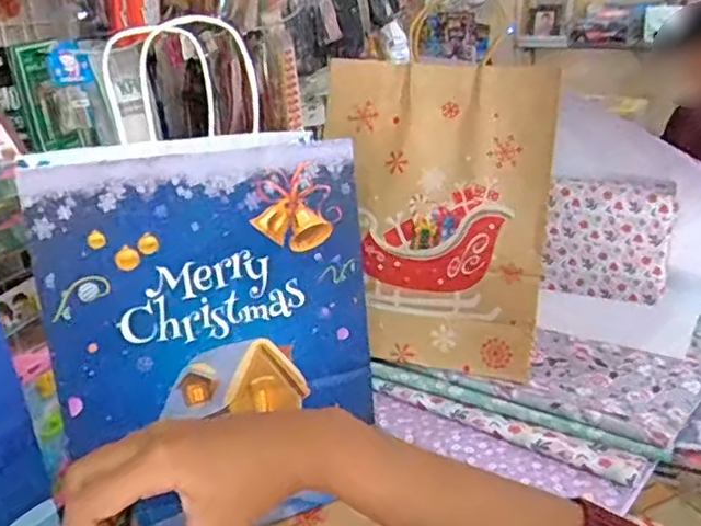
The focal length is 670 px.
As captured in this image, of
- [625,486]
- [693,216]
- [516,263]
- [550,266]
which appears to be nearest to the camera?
[625,486]

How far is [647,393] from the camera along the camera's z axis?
2.320 feet

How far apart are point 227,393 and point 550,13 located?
2218 millimetres

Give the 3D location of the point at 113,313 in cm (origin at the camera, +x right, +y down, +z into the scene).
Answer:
(-18.0, 3.9, 52.0)

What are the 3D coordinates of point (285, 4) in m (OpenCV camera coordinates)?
(-0.114, -0.452, 1.181)

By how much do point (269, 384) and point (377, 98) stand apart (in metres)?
0.330

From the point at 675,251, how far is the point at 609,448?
0.404 meters

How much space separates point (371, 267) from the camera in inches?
29.44

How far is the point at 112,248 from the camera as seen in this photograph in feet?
1.674

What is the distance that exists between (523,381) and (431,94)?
32.2 centimetres

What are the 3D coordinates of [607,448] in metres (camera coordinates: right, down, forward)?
(0.244, 0.176, 0.623)

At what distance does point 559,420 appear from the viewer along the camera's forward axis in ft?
2.150

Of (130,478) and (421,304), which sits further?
(421,304)

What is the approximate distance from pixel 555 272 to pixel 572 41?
1.669m

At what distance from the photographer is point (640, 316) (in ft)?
3.118

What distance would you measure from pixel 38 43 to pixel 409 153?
436 mm

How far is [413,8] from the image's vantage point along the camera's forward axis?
271.5cm

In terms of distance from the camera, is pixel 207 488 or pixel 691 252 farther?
pixel 691 252

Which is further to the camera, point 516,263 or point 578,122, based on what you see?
point 578,122

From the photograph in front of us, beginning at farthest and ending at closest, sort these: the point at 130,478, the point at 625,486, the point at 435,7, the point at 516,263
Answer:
the point at 435,7
the point at 516,263
the point at 625,486
the point at 130,478

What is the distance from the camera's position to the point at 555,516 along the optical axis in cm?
35.2

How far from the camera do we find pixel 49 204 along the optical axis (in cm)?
48.2

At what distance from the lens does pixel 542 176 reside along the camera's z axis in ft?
2.175
